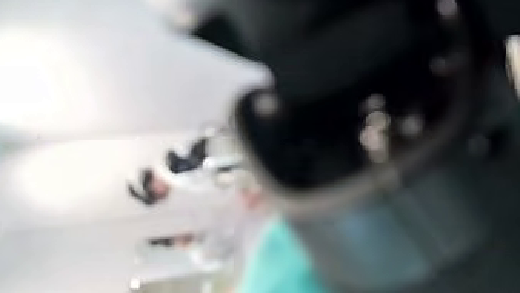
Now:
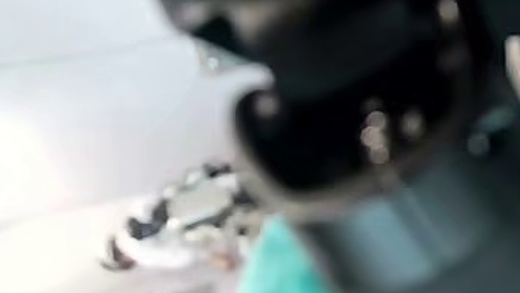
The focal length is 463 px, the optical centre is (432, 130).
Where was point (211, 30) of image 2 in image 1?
on the gripper
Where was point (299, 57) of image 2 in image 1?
on the gripper
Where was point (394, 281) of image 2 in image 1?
moved
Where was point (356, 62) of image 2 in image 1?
on the gripper
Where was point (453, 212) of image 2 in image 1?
moved
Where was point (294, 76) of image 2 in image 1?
on the gripper
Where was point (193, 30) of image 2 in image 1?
on the gripper
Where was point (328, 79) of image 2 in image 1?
on the gripper
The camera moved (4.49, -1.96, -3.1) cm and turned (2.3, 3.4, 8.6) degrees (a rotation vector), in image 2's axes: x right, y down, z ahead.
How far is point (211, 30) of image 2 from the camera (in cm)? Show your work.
Same point in image 1: it moves with the camera, so can't triangulate
Depth by eye ≈ 5.9 cm
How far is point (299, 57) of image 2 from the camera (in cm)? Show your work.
Same point in image 1: it moves with the camera, so can't triangulate
Depth by eye ≈ 5.9 cm
